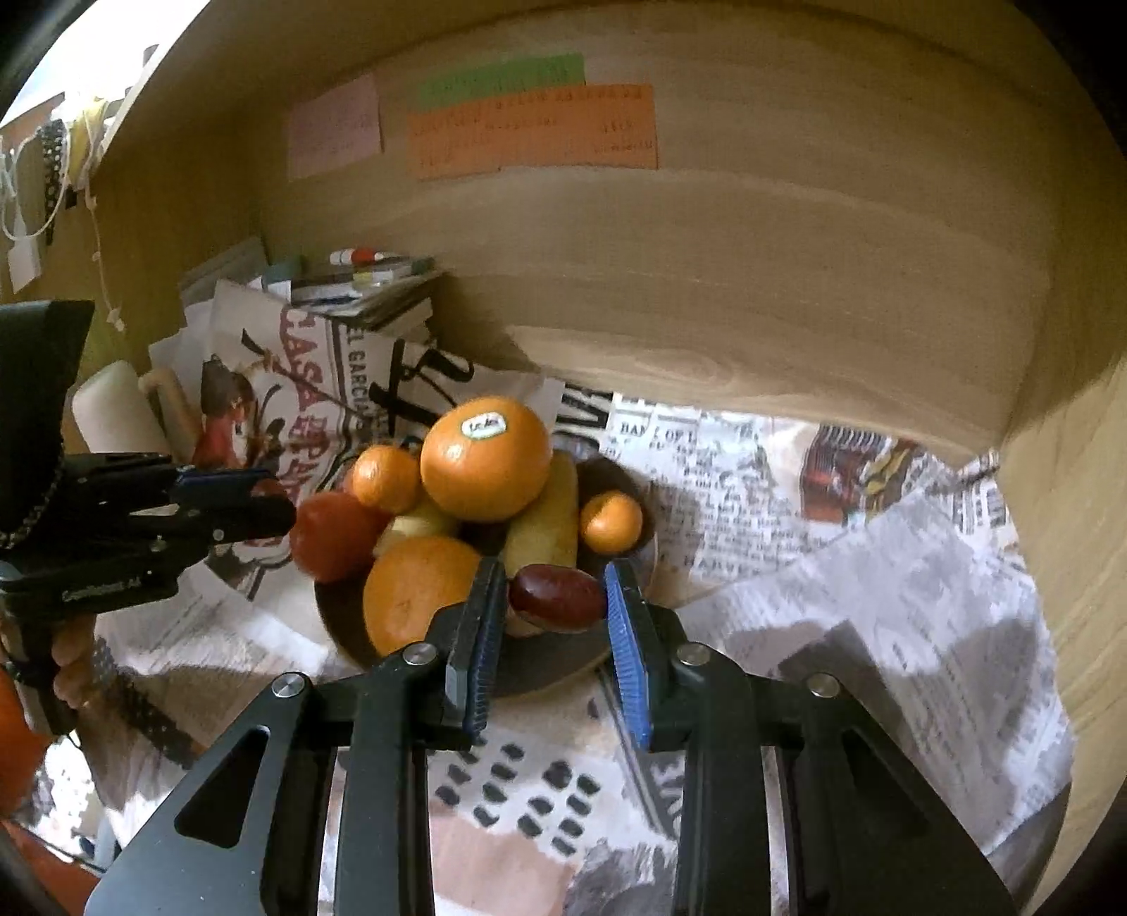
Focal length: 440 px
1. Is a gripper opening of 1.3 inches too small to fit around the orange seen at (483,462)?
Yes.
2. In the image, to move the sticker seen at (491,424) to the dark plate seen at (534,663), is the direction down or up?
Down.
